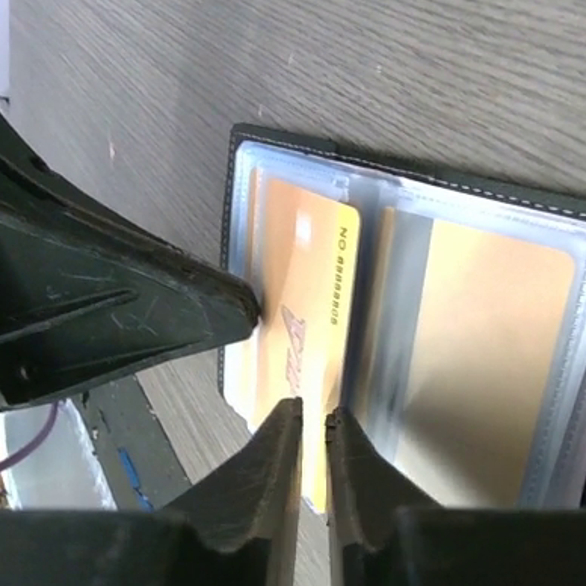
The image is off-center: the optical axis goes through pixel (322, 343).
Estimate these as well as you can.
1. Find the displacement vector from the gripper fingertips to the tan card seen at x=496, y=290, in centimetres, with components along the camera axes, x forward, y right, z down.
-3.1, 3.7, -2.9
